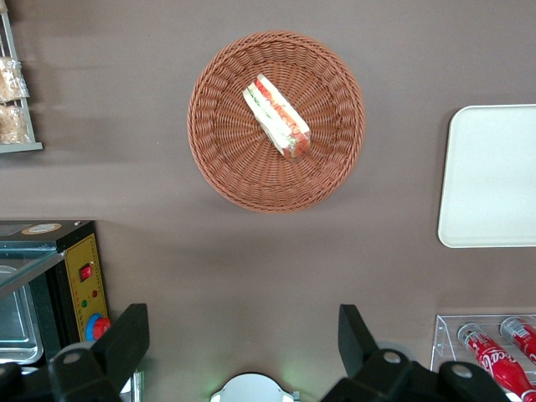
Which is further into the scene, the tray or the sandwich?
tray

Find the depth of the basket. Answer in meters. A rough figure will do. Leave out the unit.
0.59

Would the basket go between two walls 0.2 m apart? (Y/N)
N

